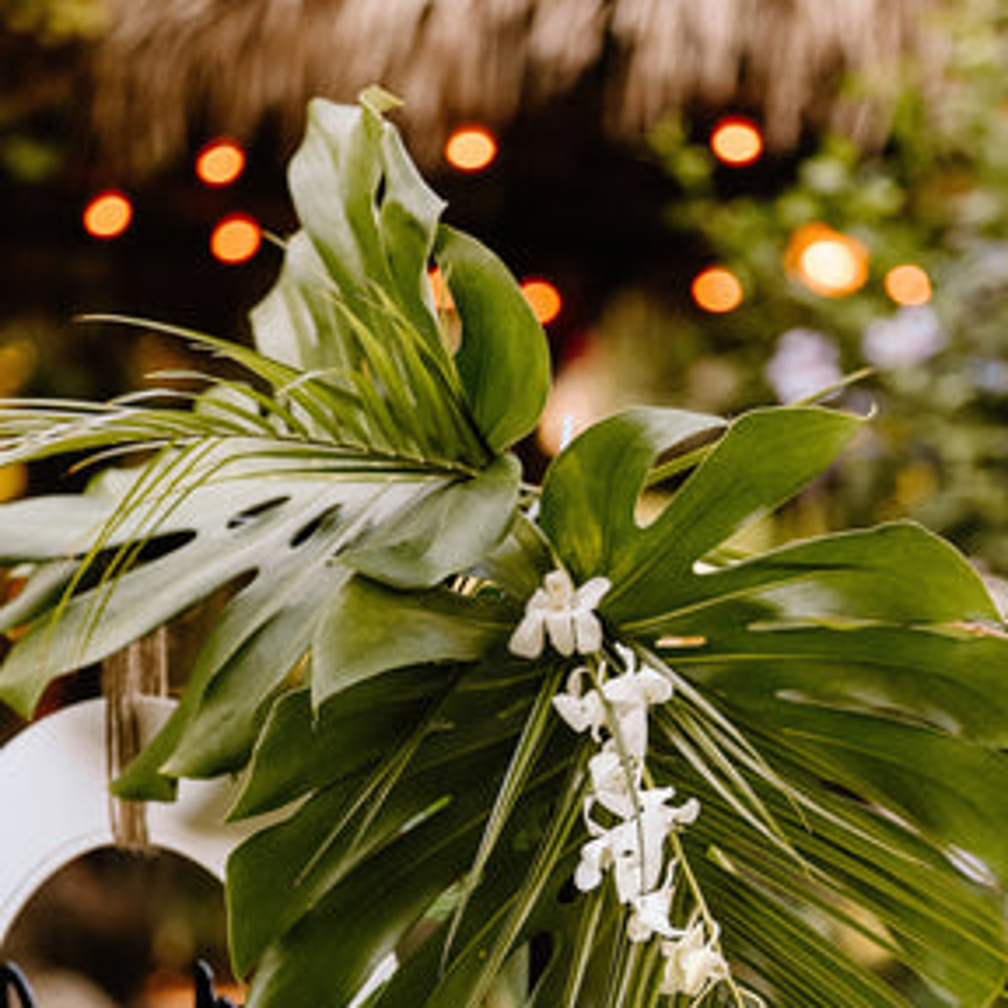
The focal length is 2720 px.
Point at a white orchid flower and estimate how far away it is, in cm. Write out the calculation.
Pixel: (642, 841)
Edge pixels: (617, 890), (666, 789)
Size in the image = sqrt((666 - 617)^2 + (890 - 789)^2) = 112 px
Actual size ≈ 5.5 cm
Distance from the camera = focal length * actual size / size in the image = 2720 * 5.5 / 112 = 133.6 cm
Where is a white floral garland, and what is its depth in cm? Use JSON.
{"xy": [645, 855], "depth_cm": 132.2}
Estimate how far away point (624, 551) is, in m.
1.400
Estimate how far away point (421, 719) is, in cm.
138.4
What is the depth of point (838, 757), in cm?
142.0
